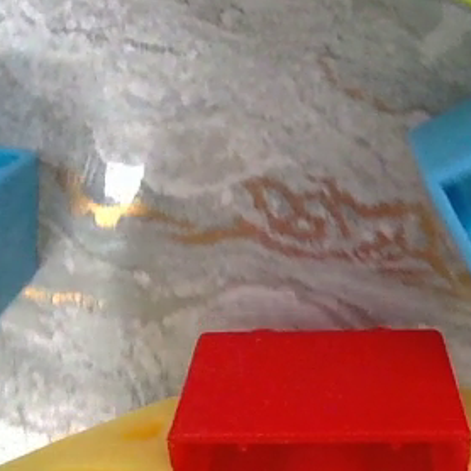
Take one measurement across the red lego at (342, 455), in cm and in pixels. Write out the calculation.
Physical size ≈ 3.1 cm
Opposite edges: (170, 455), (470, 455)
Size in the image = 470 − 170 = 300 px
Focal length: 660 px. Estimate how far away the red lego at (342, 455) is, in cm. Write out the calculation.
Depth = focal length × physical size ÷ size in the image = 660 × 3.1 ÷ 300 = 6.8 cm
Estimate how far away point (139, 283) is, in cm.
9.6
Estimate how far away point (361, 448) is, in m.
0.072
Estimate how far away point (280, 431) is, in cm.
6.9
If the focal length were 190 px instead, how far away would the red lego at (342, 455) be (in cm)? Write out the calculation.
Depth = focal length × physical size ÷ size in the image = 190 × 3.1 ÷ 300 = 2.0 cm
